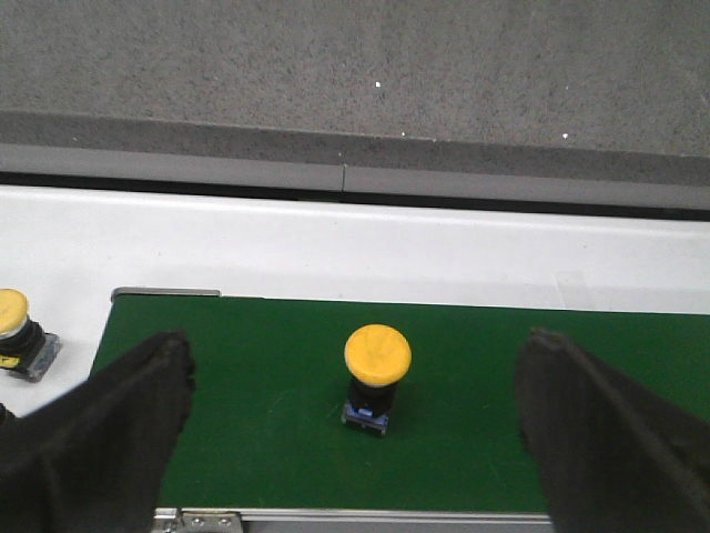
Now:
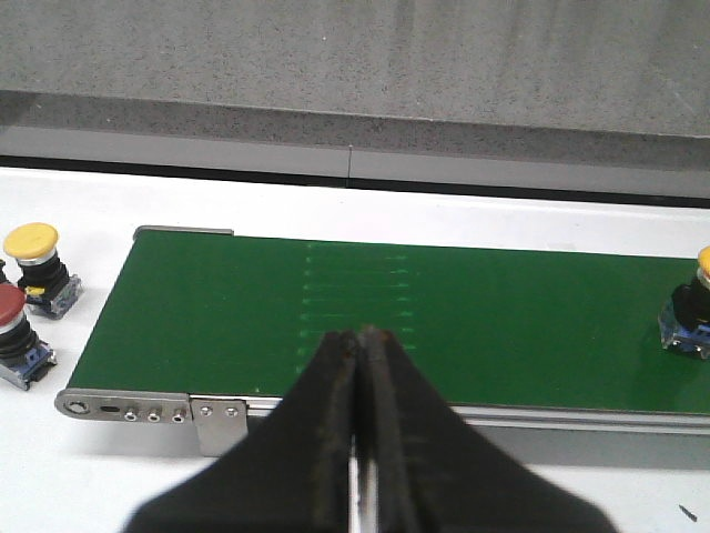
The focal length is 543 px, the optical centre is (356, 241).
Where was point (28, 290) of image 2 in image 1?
[1, 360]
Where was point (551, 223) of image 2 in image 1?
[559, 244]
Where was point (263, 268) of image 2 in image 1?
[252, 339]
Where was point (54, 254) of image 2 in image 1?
[26, 322]
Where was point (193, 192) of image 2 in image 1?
[174, 213]
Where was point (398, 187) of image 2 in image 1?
[396, 201]
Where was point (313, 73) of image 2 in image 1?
[302, 76]
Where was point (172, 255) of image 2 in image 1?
[153, 327]
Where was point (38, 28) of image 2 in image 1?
out of view
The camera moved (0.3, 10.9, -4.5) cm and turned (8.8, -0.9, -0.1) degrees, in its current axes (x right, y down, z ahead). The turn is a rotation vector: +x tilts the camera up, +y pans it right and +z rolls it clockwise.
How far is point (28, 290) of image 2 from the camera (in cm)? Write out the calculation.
Match in image 1: (1, 360)
Lens distortion: small
Corrected for the turn = (1, 360) rotated by (-8.8, 0.9, 0.1) degrees = (-4, 449)
Shift in y = 449 − 290 = 159 px
Pixels from centre = 449 − 241 = 208 px
Depth = (focal length × move down − pixels from centre × move ahead) / shift = (543 × 10.9 − 208 × (-4.5)) / 159 = (5918.7 − (-936)) / 159 = 6854.7 / 159 = 43.1 cm
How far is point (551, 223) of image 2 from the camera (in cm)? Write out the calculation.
Match in image 1: (559, 244)
Lens distortion: small
Corrected for the turn = (559, 244) rotated by (-8.8, 0.9, 0.1) degrees = (571, 329)
Shift in y = 329 − 223 = 106 px
Pixels from centre = 329 − 241 = 88 px
Depth = (focal length × move down − pixels from centre × move ahead) / shift = (543 × 10.9 − 88 × (-4.5)) / 106 = (5918.7 − (-396)) / 106 = 6314.7 / 106 = 59.6 cm
